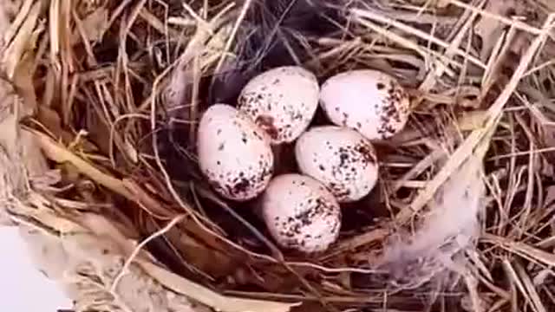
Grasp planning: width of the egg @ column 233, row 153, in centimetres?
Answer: 1.4 cm
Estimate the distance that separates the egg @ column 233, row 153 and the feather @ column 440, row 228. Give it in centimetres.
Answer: 4.4 cm
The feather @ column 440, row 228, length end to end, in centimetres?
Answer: 3.3 cm
